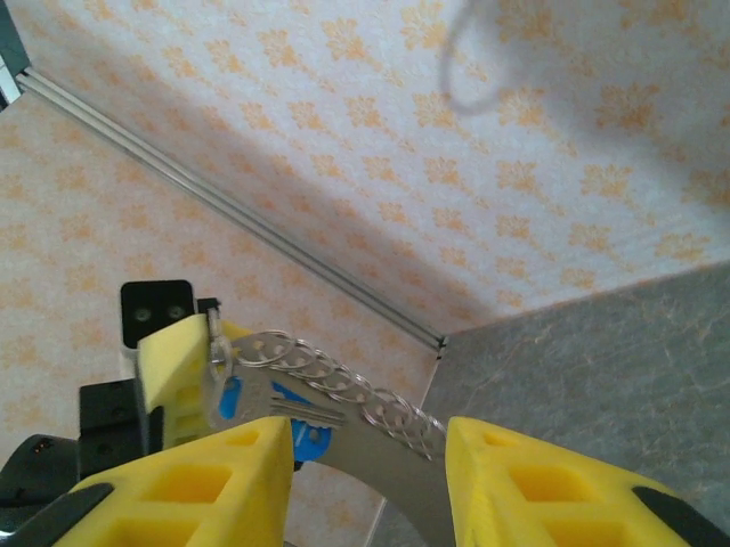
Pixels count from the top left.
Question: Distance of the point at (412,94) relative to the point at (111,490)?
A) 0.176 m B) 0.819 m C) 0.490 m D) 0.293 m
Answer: C) 0.490 m

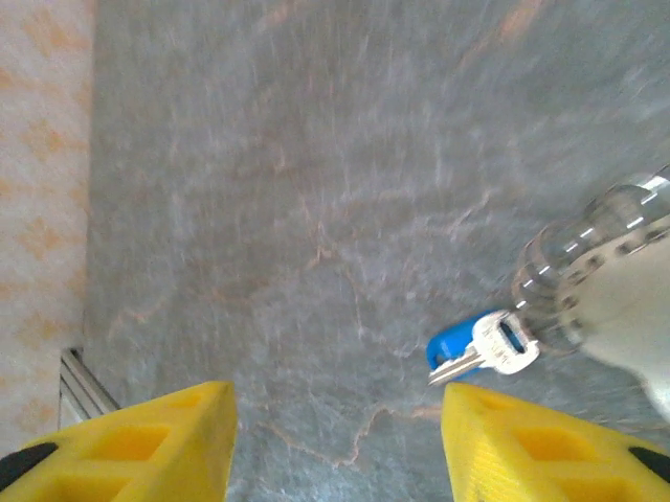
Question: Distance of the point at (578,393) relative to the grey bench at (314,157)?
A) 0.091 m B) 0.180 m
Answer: B) 0.180 m

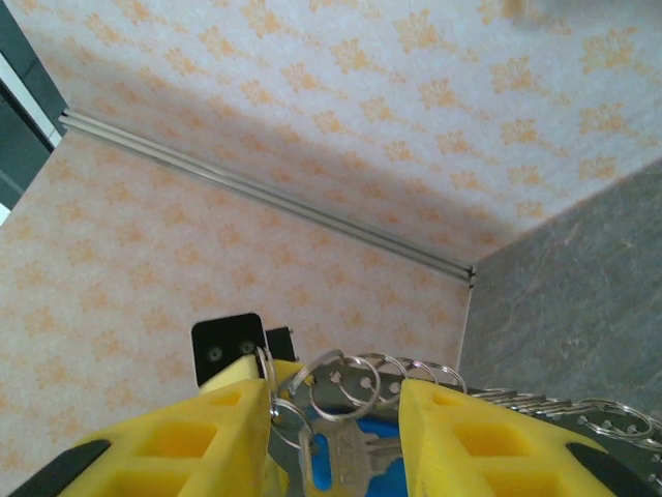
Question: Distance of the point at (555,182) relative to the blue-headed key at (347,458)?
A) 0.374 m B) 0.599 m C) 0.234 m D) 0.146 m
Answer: B) 0.599 m

